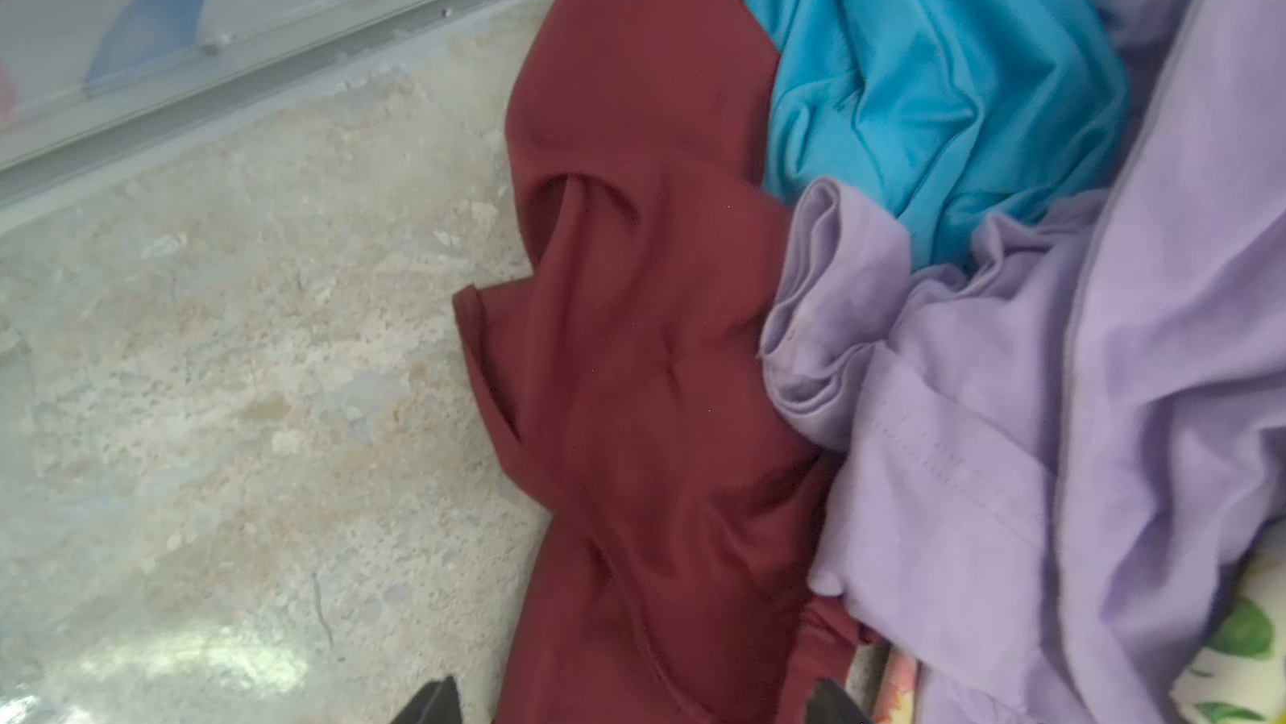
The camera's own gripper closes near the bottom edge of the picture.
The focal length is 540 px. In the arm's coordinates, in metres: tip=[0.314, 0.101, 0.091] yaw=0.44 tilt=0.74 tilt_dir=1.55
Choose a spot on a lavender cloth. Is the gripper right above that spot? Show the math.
Lavender cloth: at (1081, 411)
Going straight down, the gripper lands at: (536, 629)
Error right in the image ~ 0.128 m
Error up in the image ~ 0.055 m
Image right, in the arm's axes = (cos(yaw), sin(yaw)) = (cos(0.44), sin(0.44)) = (0.905, 0.426)
Image up, in the arm's axes = (-sin(yaw), cos(yaw)) = (-0.426, 0.905)
Move = error right * image right + error up * image up = 0.128 * (0.905, 0.426) + 0.055 * (-0.426, 0.905) = (0.092, 0.104) m
New position = tip + move = (0.314, 0.101) + (0.092, 0.104) = (0.406, 0.205) m
Distance to move = sqrt(0.092**2 + 0.104**2) = 0.139 m
Lined up (within 0.02 m)? 0.139 >= 0.02, so no
